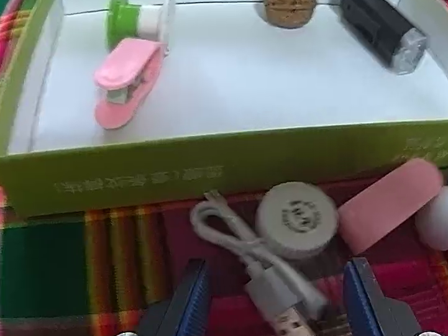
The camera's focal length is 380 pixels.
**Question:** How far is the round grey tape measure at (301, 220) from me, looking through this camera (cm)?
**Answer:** about 12.6 centimetres

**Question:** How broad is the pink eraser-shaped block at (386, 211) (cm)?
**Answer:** about 1.8 centimetres

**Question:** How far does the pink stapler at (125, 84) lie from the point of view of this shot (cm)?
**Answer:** about 13.6 centimetres

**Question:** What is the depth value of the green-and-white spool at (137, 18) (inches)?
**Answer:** about 6.5 inches

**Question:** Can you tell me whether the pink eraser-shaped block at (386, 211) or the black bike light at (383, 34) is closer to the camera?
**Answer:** the pink eraser-shaped block

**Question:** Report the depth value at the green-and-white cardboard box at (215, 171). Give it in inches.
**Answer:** about 5.0 inches

